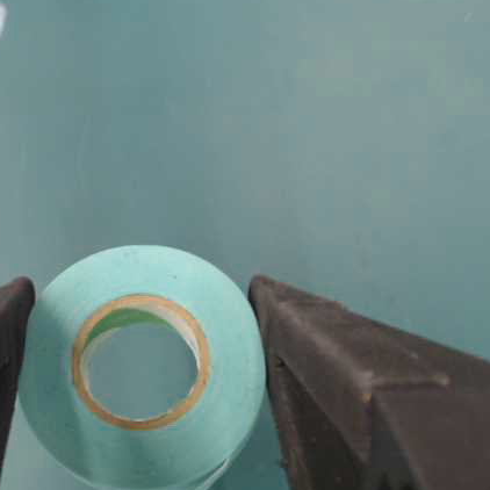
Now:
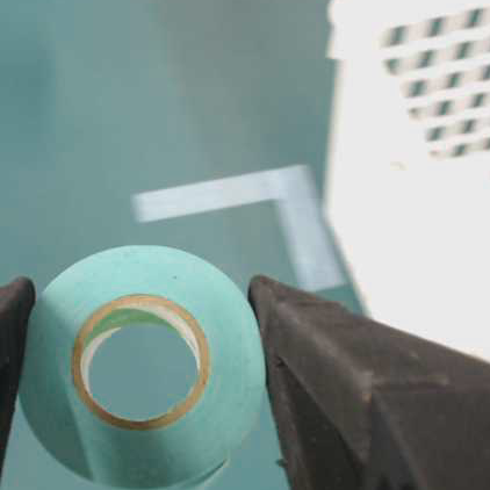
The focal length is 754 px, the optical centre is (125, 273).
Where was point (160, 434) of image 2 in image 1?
moved
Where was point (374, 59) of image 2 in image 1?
out of view
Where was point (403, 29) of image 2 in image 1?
out of view
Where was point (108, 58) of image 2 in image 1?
out of view
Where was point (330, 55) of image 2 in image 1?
out of view
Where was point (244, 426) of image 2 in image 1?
moved
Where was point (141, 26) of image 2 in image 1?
out of view
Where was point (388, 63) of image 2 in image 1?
out of view
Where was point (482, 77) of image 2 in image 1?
out of view
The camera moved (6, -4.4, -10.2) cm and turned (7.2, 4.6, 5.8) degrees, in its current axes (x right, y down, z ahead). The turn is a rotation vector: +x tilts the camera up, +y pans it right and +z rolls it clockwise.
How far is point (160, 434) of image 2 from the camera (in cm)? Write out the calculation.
Same point in image 1: it moved, so can't triangulate
Estimated depth ≈ 15.1 cm
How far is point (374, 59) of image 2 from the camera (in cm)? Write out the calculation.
Same point in image 1: out of view, so can't triangulate
Estimated depth ≈ 27.2 cm
